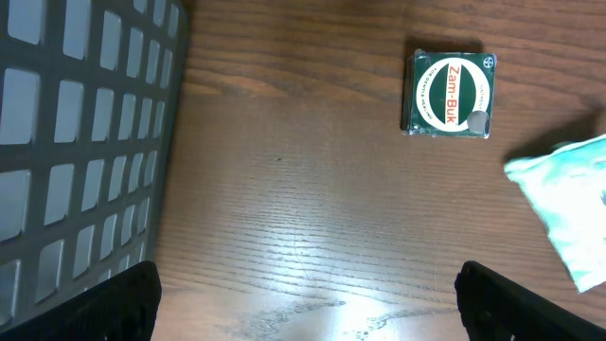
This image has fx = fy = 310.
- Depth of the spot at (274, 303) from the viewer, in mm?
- 284 mm
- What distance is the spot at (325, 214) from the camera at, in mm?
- 273 mm
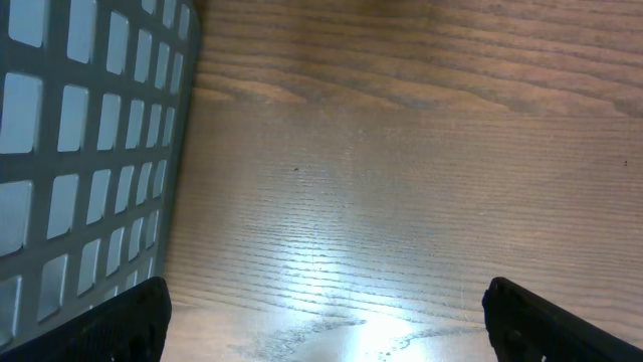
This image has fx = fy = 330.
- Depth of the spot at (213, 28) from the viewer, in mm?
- 263 mm
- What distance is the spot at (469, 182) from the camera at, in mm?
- 264 mm
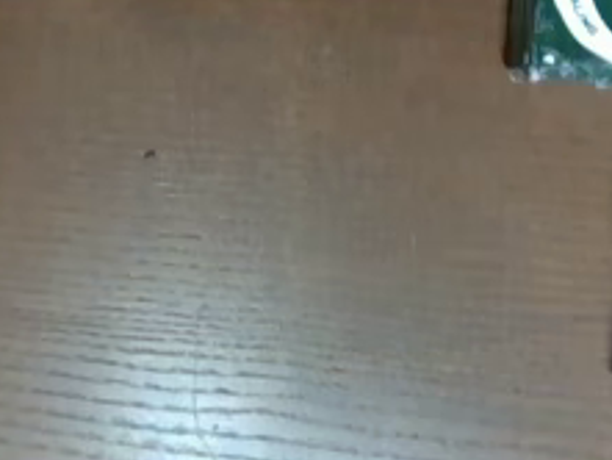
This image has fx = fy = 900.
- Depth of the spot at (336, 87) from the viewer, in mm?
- 265 mm
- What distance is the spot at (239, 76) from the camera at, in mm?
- 264 mm
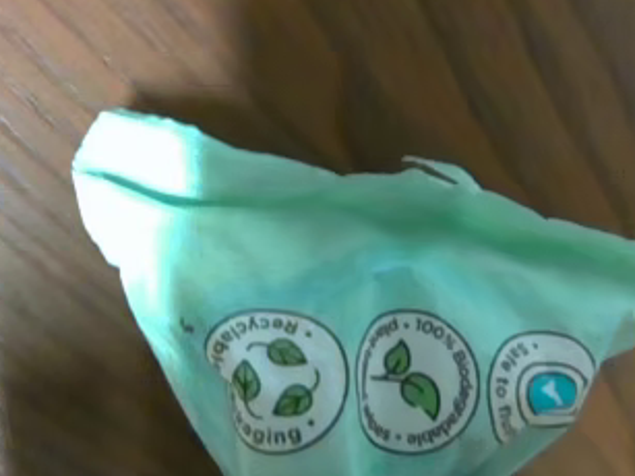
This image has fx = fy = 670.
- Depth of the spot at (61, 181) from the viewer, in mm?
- 84 mm
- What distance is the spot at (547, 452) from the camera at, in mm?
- 121 mm
